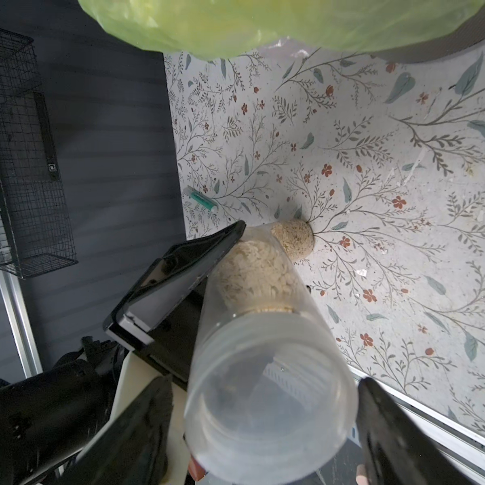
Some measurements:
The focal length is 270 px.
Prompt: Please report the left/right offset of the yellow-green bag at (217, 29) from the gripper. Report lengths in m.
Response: Left: 0.017m

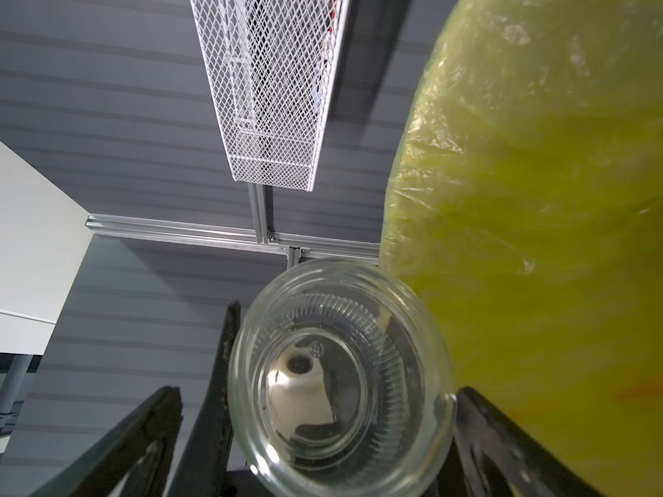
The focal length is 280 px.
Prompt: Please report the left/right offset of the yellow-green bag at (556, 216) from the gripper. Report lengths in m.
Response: Right: 0.164m

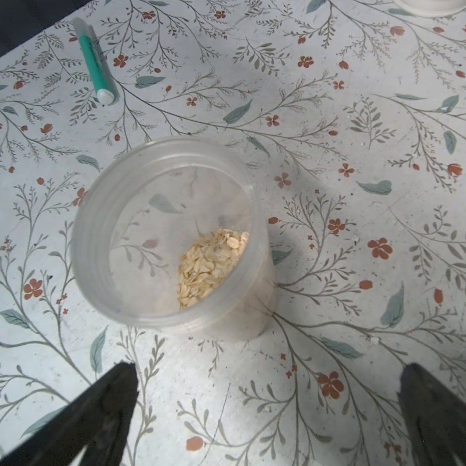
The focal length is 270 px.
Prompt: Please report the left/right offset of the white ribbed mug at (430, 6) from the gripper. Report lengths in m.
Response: Right: 0.167m

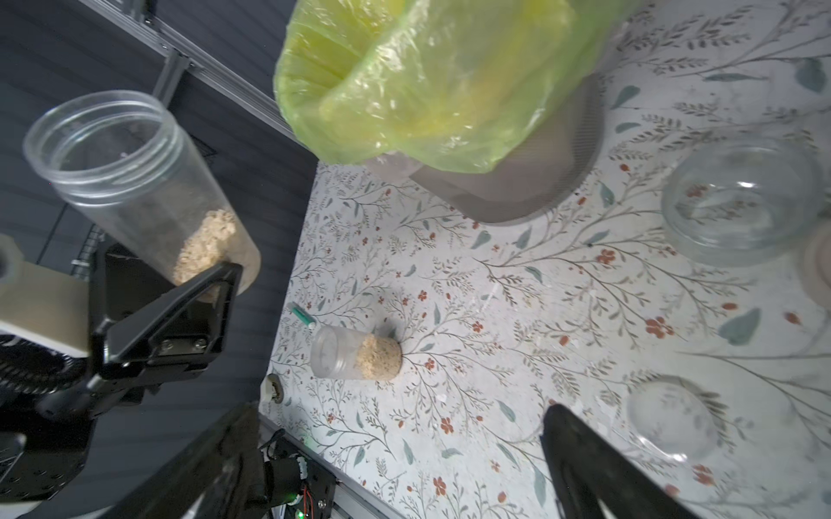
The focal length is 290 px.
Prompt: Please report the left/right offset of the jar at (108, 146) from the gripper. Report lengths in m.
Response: Left: 0.133m

